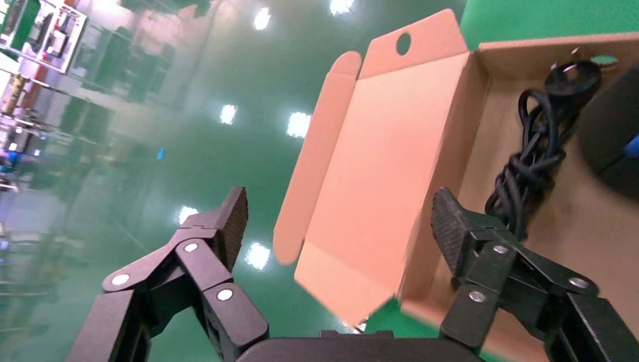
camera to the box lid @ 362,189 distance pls The box lid @ 362,189 sits about 365 millimetres away.
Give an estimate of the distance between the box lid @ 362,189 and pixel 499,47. Looks like 185 millimetres.
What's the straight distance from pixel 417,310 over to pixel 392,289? About 28 millimetres, straight-line.
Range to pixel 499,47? Around 279 millimetres.
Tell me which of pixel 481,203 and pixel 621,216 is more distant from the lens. Pixel 481,203 is further.
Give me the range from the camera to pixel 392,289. The camera is 305 millimetres from pixel 392,289.
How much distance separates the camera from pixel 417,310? It's roughly 296 millimetres from the lens.
